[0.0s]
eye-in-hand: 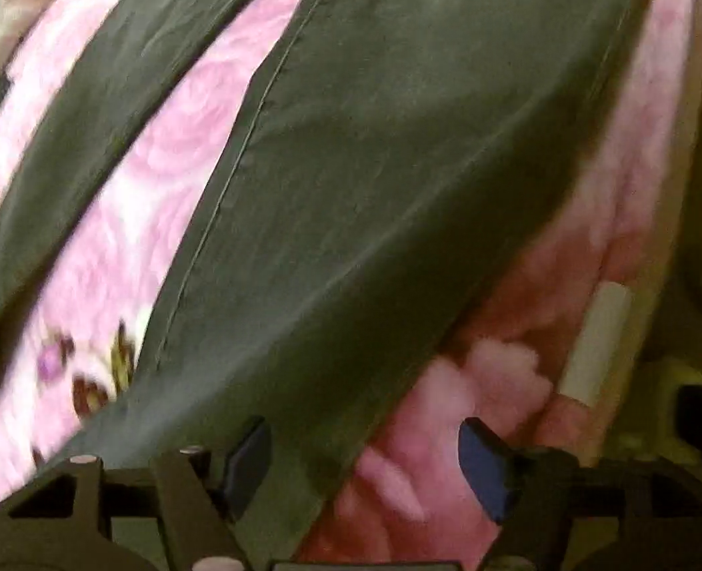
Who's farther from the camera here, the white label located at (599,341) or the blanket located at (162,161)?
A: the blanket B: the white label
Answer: A
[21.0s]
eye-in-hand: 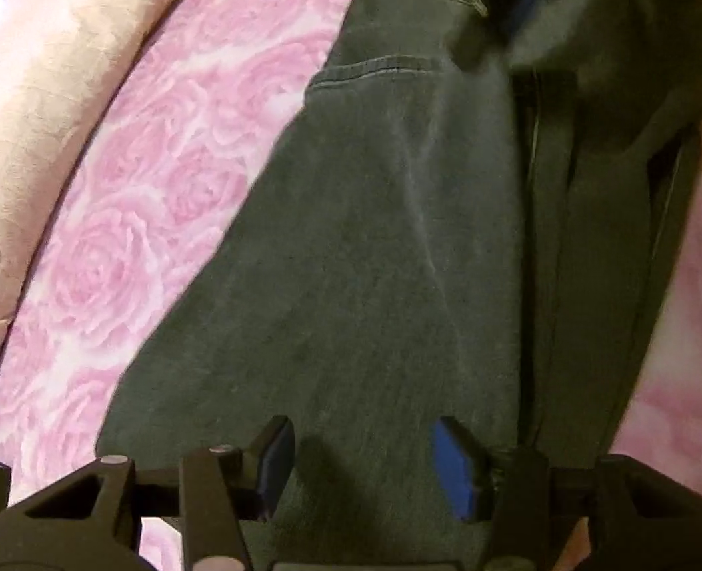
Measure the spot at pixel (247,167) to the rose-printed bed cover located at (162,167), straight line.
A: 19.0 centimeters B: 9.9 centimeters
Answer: B
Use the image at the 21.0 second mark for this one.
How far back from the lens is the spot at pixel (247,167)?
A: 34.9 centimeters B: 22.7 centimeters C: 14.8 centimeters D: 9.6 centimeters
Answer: A
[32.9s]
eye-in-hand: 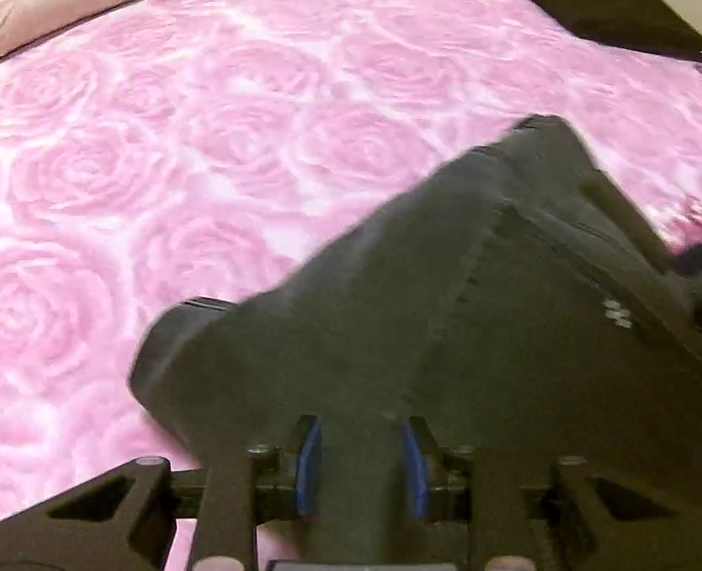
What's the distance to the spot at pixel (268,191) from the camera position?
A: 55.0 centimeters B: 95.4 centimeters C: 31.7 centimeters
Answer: C
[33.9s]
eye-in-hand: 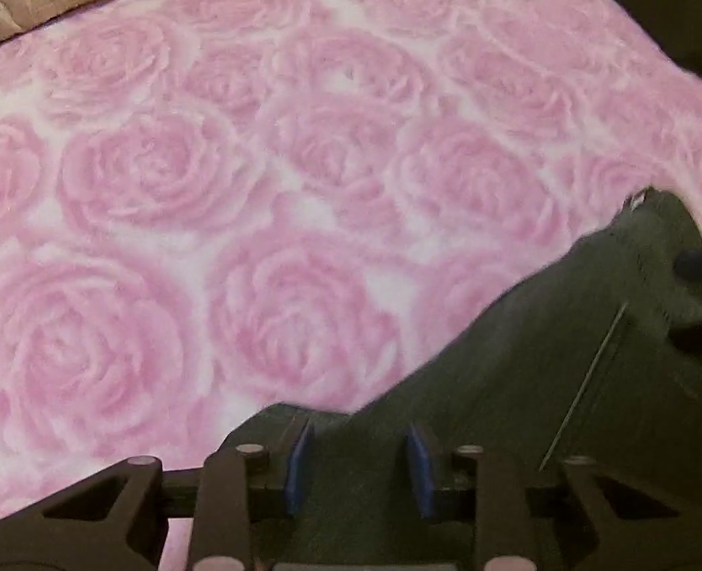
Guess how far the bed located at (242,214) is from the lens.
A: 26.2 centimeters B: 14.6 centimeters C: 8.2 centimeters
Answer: A
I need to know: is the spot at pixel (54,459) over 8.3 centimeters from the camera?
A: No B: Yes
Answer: B
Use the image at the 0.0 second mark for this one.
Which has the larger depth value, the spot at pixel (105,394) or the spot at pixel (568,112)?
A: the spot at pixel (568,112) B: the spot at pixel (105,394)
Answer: B
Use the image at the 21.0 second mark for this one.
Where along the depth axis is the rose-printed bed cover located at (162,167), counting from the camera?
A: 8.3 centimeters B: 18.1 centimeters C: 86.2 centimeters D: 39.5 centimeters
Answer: D
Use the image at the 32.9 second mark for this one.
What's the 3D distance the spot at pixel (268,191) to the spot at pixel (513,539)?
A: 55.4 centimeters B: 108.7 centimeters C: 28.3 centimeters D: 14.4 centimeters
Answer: C
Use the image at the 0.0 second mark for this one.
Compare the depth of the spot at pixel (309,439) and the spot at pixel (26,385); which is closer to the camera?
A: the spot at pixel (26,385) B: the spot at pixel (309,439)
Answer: B
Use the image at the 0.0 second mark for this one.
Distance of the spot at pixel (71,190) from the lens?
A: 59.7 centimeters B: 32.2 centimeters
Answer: B
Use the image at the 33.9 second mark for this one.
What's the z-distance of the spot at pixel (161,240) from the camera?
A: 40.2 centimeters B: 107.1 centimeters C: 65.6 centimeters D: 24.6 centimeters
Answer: D
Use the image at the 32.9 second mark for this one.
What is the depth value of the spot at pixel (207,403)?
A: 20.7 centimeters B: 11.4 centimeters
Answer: A
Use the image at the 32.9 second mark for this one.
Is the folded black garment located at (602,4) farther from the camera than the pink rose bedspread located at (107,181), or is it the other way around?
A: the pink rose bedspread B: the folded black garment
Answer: B
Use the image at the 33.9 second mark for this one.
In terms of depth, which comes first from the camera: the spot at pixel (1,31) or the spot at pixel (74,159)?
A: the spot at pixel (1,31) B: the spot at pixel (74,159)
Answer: B
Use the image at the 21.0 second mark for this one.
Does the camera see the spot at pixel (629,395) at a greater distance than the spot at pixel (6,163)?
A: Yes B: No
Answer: B
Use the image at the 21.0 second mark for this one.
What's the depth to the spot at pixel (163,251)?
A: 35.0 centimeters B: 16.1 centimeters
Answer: A
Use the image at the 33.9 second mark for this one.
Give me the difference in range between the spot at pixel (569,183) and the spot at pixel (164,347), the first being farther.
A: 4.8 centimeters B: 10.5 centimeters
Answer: B
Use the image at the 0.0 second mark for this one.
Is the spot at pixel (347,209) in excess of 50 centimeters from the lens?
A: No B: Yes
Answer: A
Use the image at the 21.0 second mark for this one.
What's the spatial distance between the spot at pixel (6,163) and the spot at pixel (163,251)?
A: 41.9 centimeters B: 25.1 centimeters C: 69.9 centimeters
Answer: B
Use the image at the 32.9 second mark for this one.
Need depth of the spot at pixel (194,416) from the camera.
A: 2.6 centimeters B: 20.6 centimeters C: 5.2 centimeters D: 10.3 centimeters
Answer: B
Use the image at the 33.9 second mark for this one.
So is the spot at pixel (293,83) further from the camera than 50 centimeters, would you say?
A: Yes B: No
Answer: B
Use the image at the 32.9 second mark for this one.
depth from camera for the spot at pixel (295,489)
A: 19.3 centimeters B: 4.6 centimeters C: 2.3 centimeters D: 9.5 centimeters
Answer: D
